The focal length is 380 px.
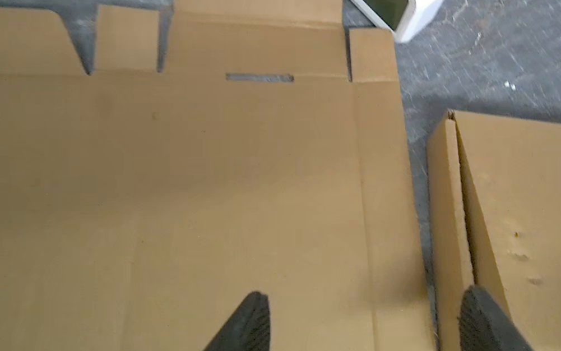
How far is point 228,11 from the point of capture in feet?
1.16

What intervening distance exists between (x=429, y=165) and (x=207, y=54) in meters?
0.21

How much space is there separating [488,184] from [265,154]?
0.17 meters

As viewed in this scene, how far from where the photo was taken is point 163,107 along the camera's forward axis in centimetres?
32.7

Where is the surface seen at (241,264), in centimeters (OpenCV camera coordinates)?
(-2.4, 5.6, 29.7)

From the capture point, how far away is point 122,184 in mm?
311

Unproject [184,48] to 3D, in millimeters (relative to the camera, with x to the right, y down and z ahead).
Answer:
(-82, -105, 343)

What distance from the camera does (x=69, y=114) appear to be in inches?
12.76

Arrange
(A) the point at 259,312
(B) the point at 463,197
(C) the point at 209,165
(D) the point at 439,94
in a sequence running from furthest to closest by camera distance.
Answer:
(D) the point at 439,94
(C) the point at 209,165
(B) the point at 463,197
(A) the point at 259,312

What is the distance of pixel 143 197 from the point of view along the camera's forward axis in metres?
0.31

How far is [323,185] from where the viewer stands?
1.024 ft

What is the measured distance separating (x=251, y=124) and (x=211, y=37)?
8.8 centimetres

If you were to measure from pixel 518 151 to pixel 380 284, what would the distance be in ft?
0.47

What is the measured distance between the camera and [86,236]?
0.30 metres

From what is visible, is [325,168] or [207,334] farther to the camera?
[325,168]

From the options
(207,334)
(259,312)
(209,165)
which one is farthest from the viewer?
(209,165)

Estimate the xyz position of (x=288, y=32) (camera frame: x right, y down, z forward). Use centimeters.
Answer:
(0.7, -12.6, 34.8)

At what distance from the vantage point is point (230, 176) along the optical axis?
0.31m

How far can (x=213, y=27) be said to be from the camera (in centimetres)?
35.0

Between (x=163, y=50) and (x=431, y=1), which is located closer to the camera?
(x=431, y=1)

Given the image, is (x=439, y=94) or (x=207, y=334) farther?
(x=439, y=94)

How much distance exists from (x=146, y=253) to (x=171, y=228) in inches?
0.80

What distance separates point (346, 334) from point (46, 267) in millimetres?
200
